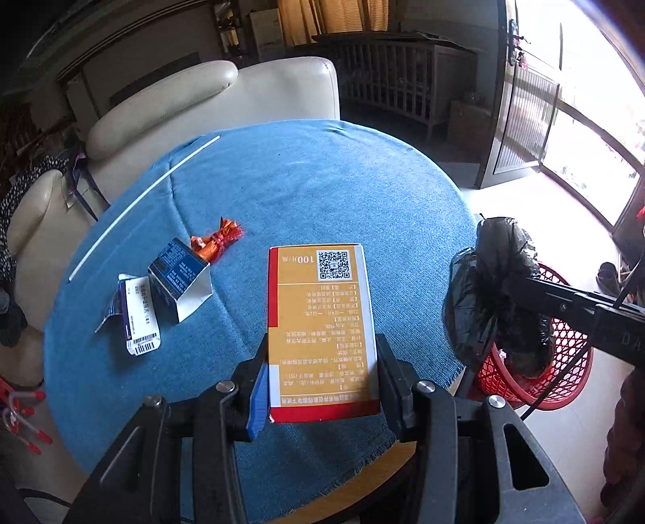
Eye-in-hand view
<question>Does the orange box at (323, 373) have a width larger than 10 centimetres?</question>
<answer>no</answer>
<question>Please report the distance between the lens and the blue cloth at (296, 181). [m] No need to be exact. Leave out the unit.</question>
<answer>0.38</answer>
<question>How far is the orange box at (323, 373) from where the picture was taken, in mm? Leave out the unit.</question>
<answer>94</answer>
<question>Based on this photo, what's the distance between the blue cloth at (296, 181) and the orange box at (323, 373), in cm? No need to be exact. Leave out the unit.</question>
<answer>35</answer>
